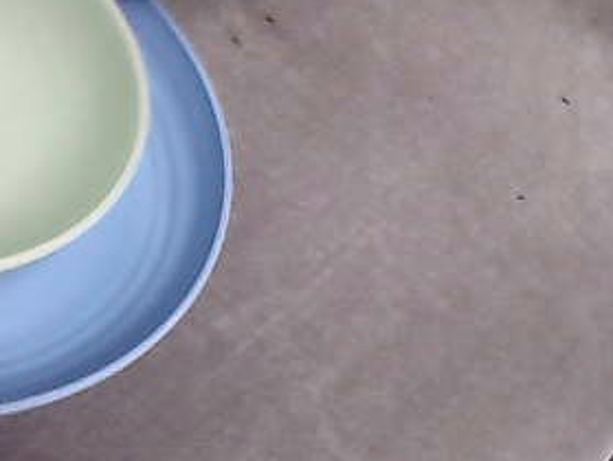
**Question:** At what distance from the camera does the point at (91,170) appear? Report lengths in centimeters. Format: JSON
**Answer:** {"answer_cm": 35.2}

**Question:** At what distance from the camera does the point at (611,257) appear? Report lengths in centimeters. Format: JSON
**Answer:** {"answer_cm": 48.9}

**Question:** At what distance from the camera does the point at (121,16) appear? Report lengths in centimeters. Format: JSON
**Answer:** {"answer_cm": 36.7}

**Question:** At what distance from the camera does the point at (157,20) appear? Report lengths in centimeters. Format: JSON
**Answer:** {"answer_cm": 40.0}

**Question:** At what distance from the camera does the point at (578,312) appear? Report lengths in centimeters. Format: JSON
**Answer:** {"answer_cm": 46.3}

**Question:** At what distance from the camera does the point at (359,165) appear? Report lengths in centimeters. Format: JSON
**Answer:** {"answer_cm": 46.4}

